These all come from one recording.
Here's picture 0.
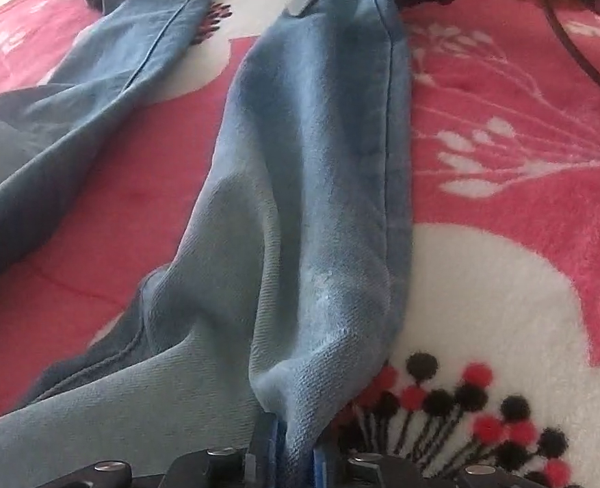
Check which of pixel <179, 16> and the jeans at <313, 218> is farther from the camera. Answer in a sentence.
Pixel <179, 16> lies farther out.
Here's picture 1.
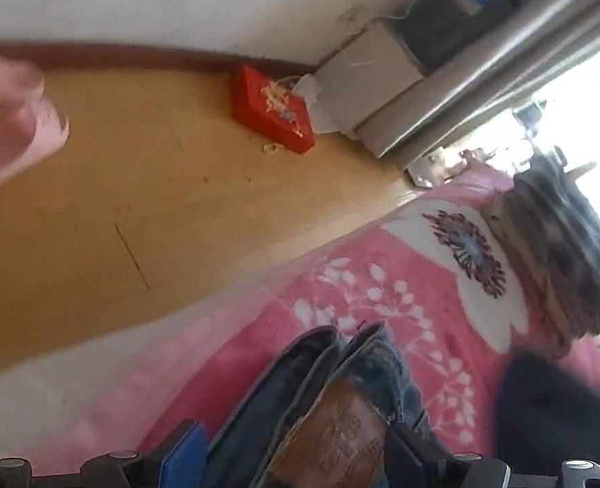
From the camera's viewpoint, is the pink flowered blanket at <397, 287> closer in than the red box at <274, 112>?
Yes.
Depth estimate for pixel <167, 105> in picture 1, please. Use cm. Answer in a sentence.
I'd estimate 111.6 centimetres.
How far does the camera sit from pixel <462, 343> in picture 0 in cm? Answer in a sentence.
It's about 17.8 centimetres away.
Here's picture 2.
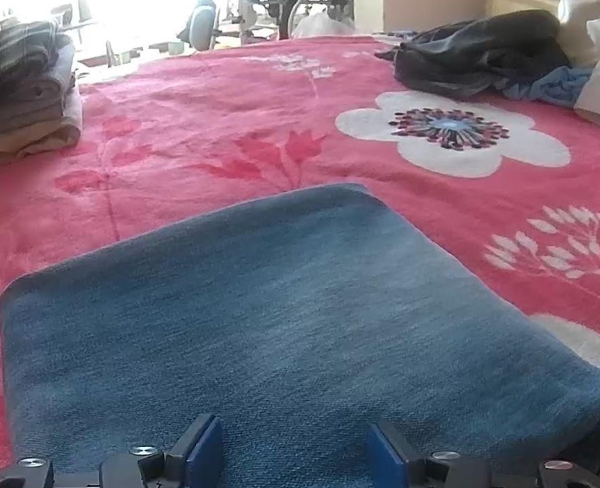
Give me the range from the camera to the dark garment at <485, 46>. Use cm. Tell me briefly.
Maybe 65.1 centimetres.
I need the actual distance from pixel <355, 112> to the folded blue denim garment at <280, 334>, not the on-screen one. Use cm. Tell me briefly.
About 43.1 centimetres apart.
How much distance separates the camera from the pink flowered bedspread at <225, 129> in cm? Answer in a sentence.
I'd estimate 54.6 centimetres.
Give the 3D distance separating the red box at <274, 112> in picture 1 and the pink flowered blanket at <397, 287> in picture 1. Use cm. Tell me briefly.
Estimated: 100.9 centimetres.
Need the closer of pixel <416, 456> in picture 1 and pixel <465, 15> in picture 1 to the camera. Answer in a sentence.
Pixel <416, 456> in picture 1 is closer.
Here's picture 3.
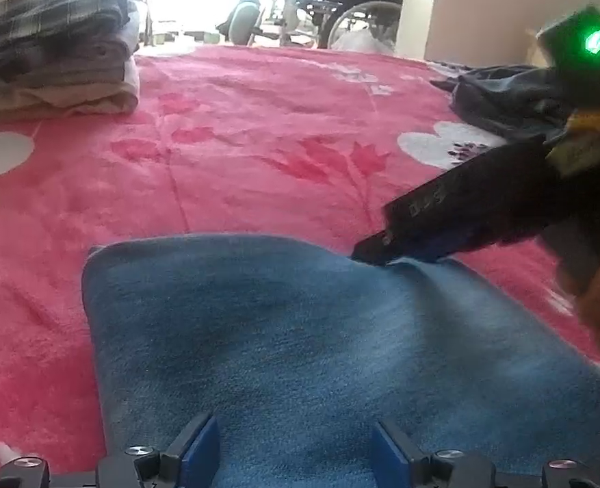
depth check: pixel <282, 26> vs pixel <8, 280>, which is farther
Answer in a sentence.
That's pixel <282, 26>.
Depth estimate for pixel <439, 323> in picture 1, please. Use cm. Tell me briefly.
Looks like 42.0 centimetres.
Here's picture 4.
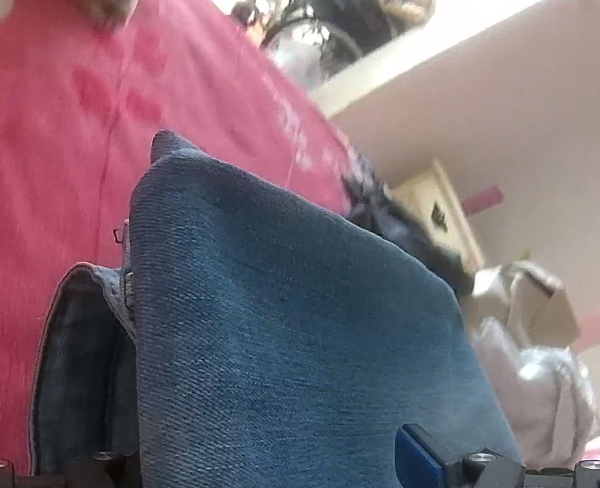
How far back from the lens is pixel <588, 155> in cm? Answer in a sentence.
Its depth is about 198.0 centimetres.
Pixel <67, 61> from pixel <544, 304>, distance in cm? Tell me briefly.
83.9 centimetres or so.
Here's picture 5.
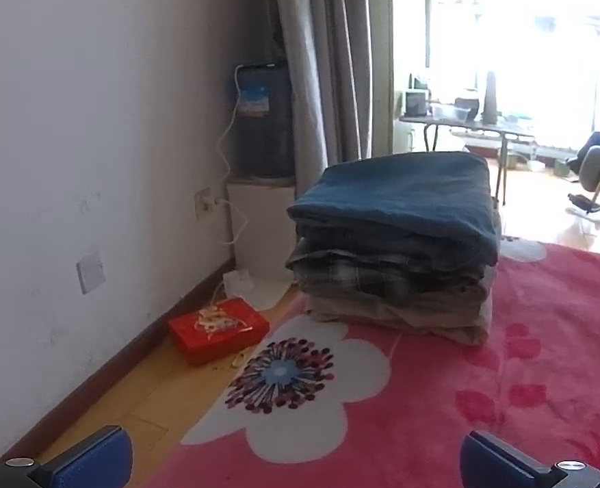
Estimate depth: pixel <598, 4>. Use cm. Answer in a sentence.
It's about 256.8 centimetres away.
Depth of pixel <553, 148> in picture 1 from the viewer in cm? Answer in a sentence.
It's about 210.9 centimetres away.
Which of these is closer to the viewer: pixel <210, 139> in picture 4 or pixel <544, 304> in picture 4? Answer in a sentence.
Pixel <210, 139> in picture 4 sits closer.
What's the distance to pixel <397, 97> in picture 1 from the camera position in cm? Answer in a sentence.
The depth is 160.6 centimetres.
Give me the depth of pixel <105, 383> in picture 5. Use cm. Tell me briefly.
Roughly 126.9 centimetres from the viewpoint.
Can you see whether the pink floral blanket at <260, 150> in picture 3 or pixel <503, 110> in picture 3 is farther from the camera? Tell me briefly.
Pixel <503, 110> in picture 3, I'd say.
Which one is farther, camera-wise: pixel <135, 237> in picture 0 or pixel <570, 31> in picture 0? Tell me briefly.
pixel <570, 31> in picture 0
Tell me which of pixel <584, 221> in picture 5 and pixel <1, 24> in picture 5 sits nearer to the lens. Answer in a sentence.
Pretty sure it's pixel <1, 24> in picture 5.
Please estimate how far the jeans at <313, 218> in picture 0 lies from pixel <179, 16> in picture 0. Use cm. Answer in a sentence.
I'd say 31.0 centimetres.
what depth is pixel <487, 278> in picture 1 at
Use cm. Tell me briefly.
About 55.1 centimetres.
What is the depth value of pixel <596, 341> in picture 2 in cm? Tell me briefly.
25.3 centimetres from the camera.
